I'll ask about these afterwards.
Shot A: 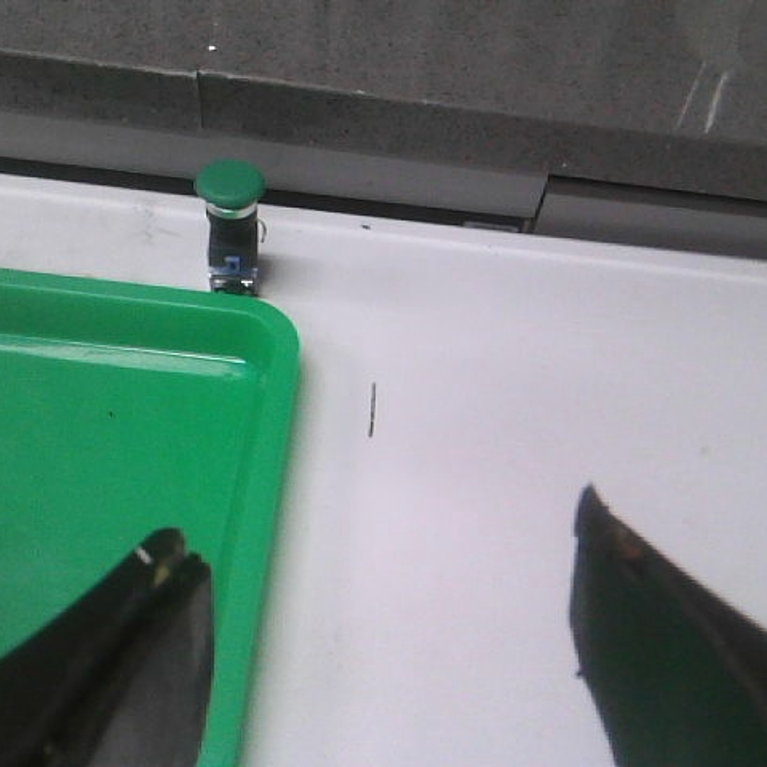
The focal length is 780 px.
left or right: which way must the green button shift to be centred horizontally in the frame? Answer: right
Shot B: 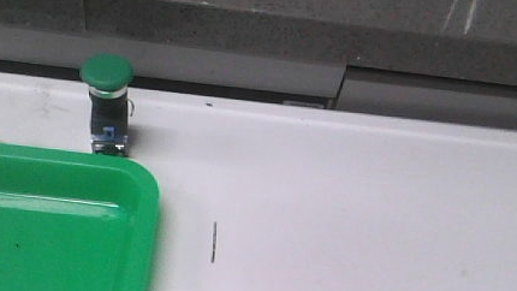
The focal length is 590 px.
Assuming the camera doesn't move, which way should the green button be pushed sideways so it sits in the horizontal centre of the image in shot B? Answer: right
